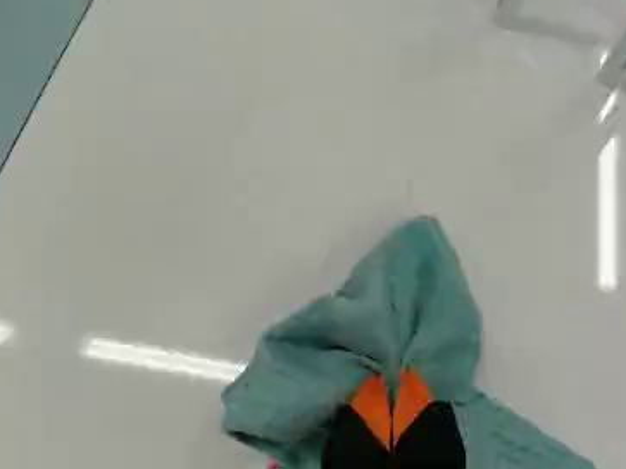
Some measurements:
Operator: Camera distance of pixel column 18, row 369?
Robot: 243 millimetres.
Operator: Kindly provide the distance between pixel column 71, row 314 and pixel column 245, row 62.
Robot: 210 millimetres.
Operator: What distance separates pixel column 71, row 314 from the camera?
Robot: 256 millimetres.
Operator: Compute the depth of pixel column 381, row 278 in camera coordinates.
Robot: 207 millimetres.
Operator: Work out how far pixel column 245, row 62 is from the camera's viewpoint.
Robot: 344 millimetres.
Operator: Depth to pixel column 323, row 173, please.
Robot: 288 millimetres.
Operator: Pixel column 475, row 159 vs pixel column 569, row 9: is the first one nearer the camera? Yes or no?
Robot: Yes.
